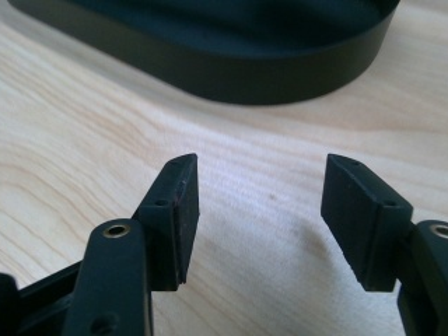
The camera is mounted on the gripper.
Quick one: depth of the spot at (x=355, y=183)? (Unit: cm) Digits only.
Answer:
8.0
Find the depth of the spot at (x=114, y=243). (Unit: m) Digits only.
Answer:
0.065
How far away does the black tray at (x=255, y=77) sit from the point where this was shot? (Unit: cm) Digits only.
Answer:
13.4
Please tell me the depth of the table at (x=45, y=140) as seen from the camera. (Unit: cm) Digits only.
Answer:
14.9
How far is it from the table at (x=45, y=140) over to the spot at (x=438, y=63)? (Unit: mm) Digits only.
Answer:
208
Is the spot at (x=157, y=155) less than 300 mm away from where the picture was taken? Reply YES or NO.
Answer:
YES
